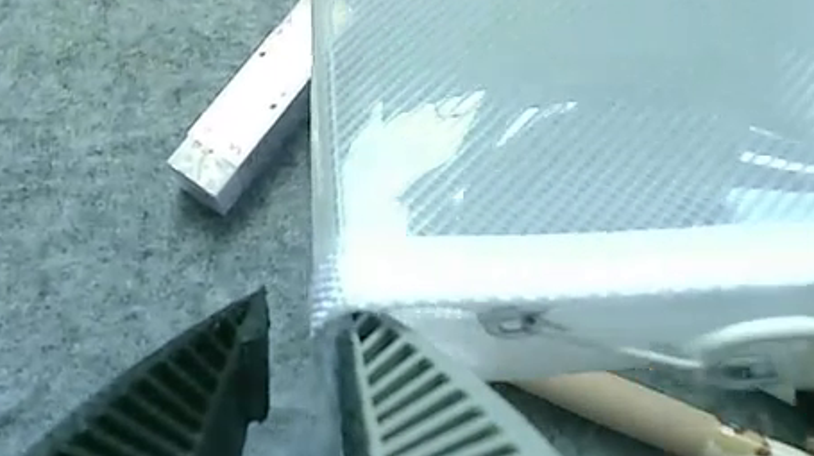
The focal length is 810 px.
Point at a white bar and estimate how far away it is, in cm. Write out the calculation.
Position in the image: (247, 111)
Opposite edges: (190, 194), (311, 50)
Apparent size = √((311 - 190)² + (194 - 50)²) = 188 px
Real size ≈ 4.6 cm
Distance from the camera = focal length · real size / apparent size = 810 · 4.6 / 188 = 19.8 cm
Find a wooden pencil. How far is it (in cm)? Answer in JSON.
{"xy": [686, 422], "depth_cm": 16.3}
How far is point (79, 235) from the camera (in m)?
0.203
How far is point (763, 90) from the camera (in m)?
0.183
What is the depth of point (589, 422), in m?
0.177
